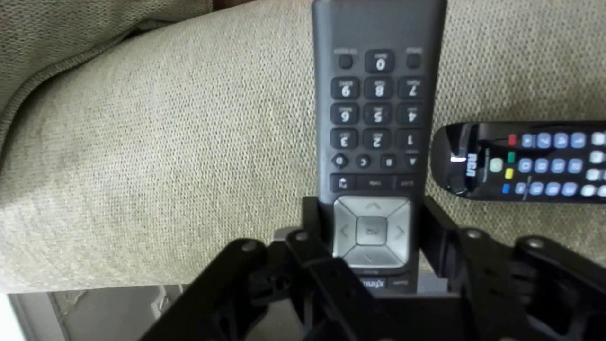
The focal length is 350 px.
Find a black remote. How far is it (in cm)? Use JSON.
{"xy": [377, 36], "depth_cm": 12.7}
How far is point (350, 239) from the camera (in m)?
0.152
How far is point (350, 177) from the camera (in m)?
0.144
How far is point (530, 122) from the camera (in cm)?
19.5
